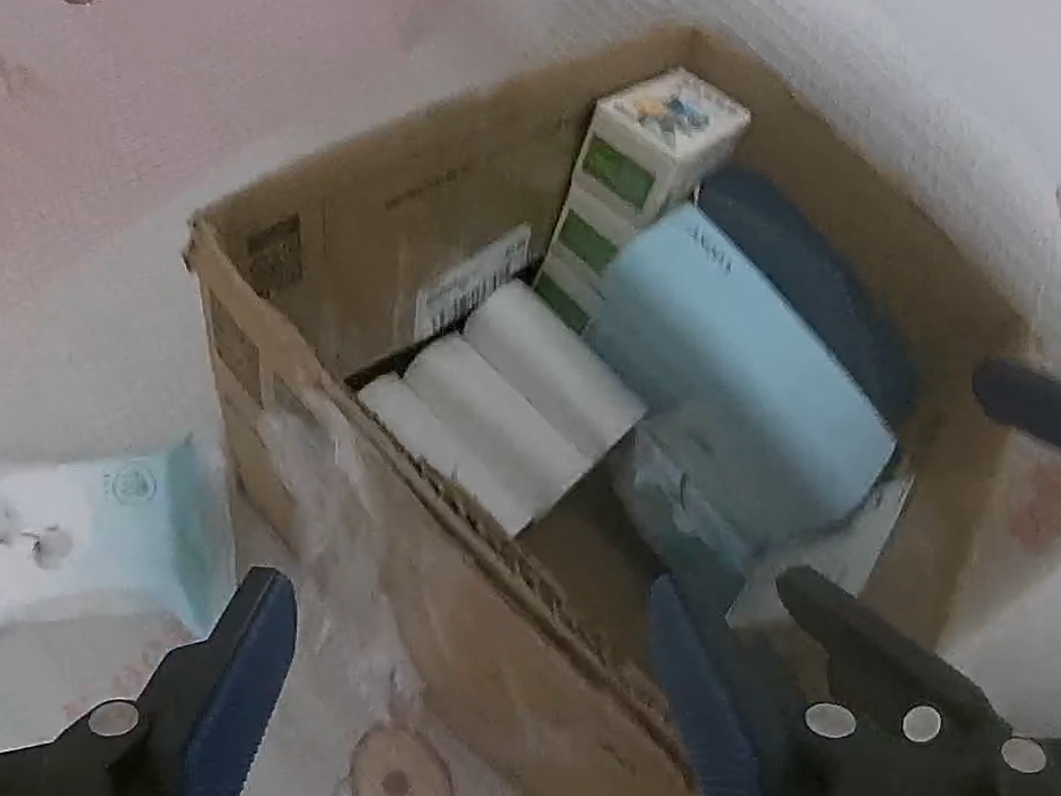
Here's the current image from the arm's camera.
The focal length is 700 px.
Q1. Moving from the light blue tissue pack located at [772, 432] to the white roll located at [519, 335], does the horizontal pixel coordinate increase?
A1. no

Q2. In image pixels, stepping by dx = x of the white roll minus x of the light blue tissue pack moves you which way, right or left?
A2. left

